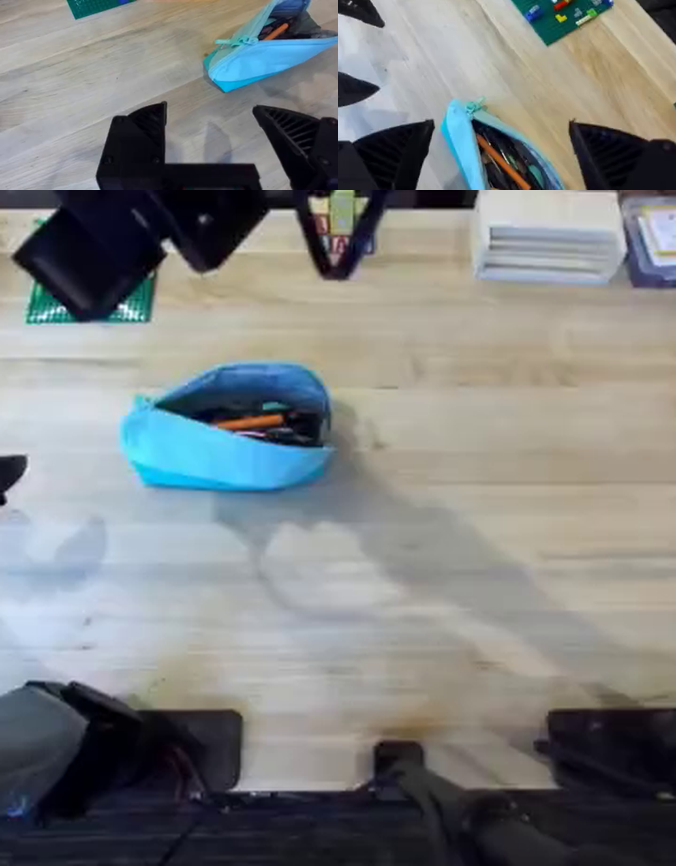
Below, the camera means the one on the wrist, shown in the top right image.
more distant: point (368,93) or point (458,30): Point (458,30).
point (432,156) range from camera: 482 mm.
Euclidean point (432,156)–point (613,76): 345 mm.
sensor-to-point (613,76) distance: 549 mm.
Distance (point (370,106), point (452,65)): 154 mm.
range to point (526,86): 531 mm.
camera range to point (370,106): 502 mm.
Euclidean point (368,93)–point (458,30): 244 mm.
